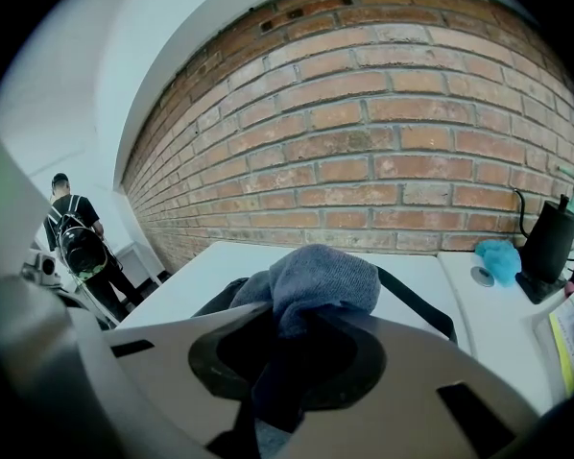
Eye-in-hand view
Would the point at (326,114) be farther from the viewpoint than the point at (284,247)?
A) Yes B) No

B) No

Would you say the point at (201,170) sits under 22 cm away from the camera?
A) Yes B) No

B) No

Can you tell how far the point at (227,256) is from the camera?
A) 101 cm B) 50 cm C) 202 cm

B) 50 cm

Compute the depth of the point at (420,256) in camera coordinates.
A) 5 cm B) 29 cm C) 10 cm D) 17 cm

B) 29 cm

